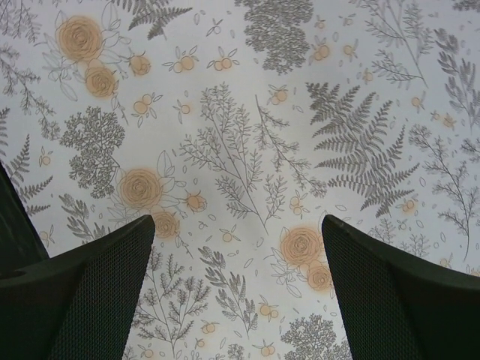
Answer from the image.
sideways move to the floral cloth at [247, 135] - 8 mm right.
